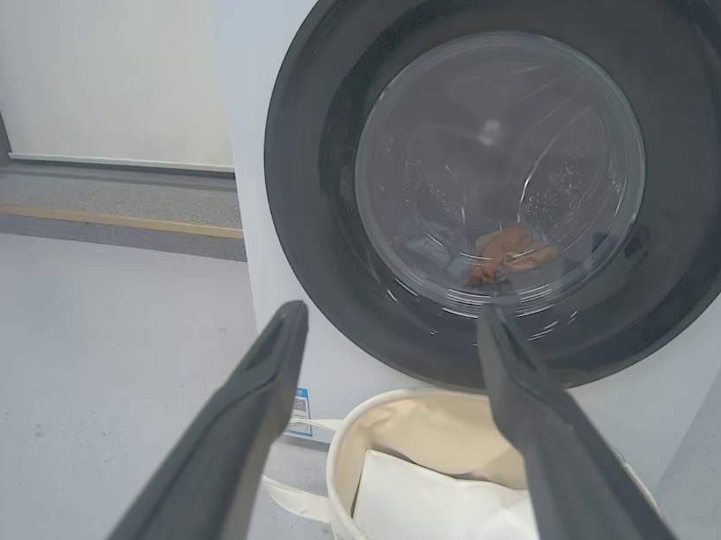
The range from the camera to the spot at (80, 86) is 160 cm.
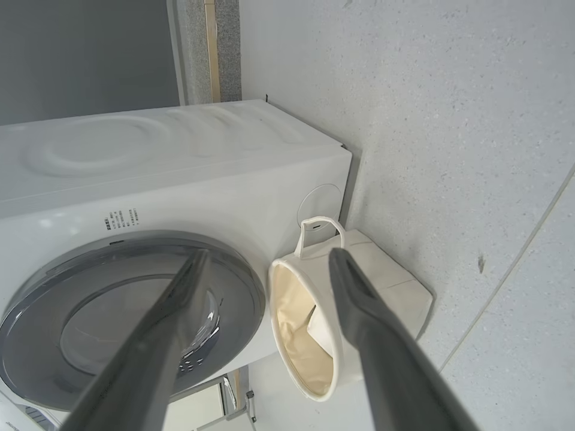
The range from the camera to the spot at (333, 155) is 56 cm.
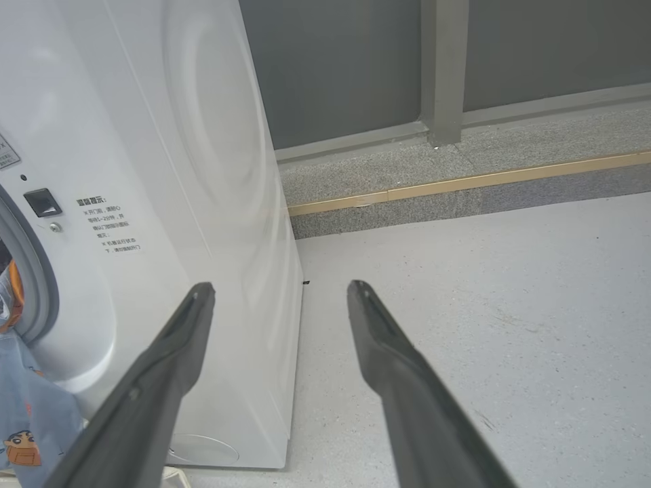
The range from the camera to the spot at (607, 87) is 105 cm.
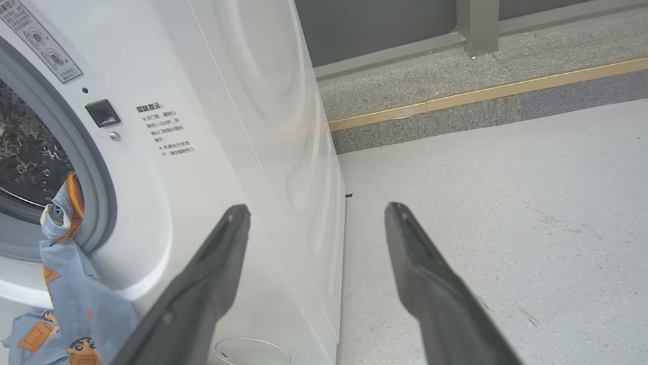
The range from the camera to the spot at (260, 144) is 35 cm.
